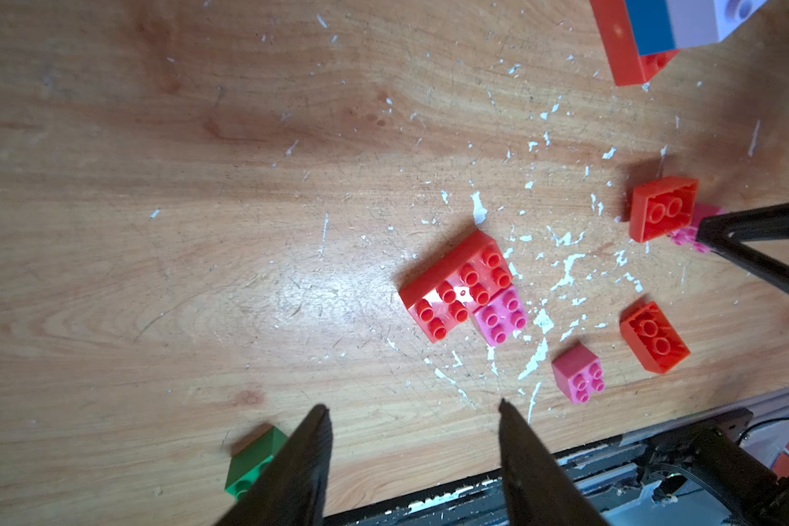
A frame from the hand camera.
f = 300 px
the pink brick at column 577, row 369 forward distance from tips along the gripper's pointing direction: 0.112 metres.
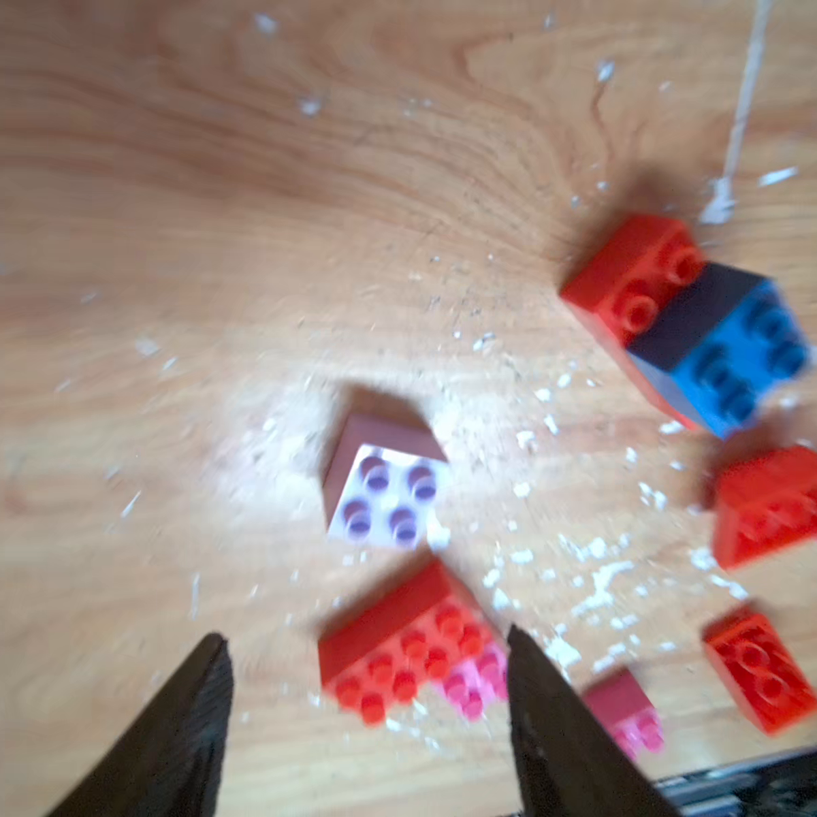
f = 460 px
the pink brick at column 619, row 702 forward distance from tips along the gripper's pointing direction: 0.082 metres.
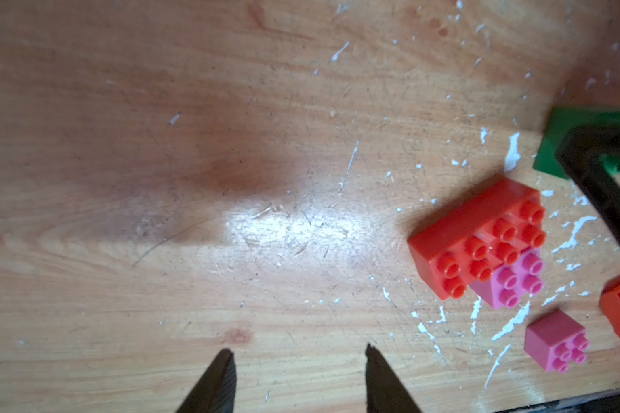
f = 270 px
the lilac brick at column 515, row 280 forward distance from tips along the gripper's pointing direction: 0.054 metres.
